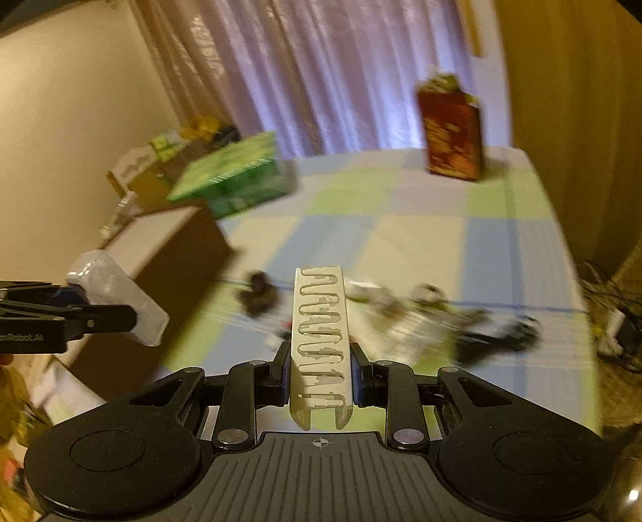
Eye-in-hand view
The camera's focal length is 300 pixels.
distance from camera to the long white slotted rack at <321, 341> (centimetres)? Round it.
13
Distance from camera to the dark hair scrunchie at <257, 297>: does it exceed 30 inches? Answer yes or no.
no
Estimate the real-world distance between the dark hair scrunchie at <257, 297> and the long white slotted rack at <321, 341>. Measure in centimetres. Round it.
28
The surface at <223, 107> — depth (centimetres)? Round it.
162
